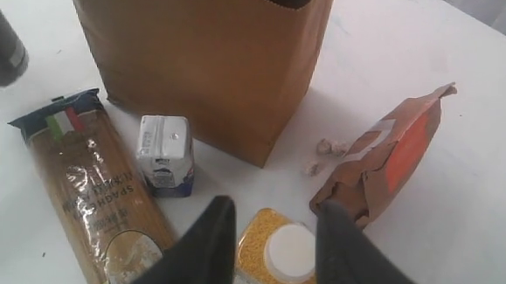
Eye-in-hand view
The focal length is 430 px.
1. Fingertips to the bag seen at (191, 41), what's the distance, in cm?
23.5
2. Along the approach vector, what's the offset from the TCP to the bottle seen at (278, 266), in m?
0.139
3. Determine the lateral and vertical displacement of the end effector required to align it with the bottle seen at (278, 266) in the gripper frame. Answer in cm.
right: 0.2 / down: 12.5
